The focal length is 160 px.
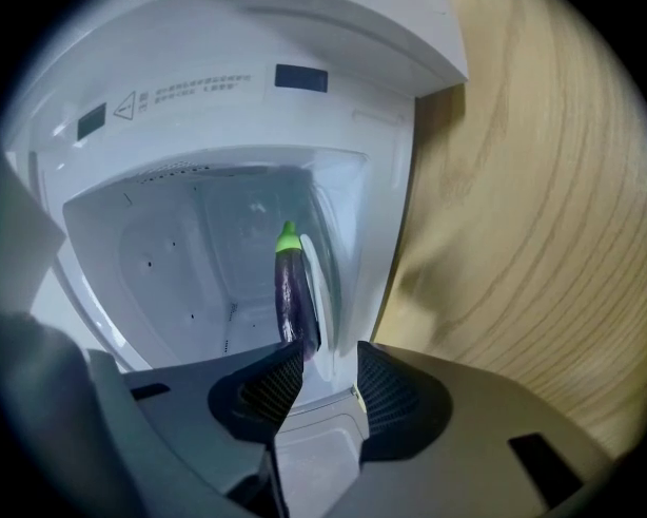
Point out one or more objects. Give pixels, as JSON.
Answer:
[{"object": "microwave", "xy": [197, 89]}, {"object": "purple eggplant", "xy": [290, 293]}]

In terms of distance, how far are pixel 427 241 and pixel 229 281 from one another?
0.36 meters

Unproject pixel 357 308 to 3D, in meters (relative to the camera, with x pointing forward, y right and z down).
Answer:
(0.124, 0.028, 0.040)

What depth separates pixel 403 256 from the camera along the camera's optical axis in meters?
0.12

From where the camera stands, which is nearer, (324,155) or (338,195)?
(324,155)

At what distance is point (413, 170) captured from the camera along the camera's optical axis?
0.10 m

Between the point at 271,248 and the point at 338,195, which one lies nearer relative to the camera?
the point at 338,195

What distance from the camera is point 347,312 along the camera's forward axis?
4.93 inches

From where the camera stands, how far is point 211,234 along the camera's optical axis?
266 mm

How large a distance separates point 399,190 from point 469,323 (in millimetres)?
92

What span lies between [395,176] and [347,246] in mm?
55

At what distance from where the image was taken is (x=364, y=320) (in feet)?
0.43

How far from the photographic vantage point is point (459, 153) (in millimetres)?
62

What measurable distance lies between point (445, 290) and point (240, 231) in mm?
313

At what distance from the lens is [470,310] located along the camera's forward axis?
0.07 metres

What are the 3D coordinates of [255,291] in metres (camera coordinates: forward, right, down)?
(0.350, -0.158, 0.075)

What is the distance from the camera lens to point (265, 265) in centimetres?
32.6

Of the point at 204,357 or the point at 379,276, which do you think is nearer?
the point at 379,276
